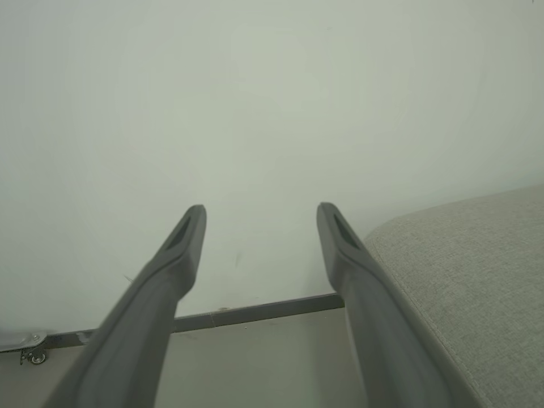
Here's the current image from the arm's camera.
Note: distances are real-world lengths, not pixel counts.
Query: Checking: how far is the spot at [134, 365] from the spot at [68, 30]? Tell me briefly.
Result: Roughly 24.6 inches.
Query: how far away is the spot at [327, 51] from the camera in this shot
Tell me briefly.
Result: Estimated at 19.7 inches.
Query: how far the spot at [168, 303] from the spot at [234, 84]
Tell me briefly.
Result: Around 19.8 inches.
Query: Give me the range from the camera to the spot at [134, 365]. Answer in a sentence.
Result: The spot at [134, 365] sits about 2.2 inches away.
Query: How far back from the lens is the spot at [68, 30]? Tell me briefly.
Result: Around 18.6 inches.
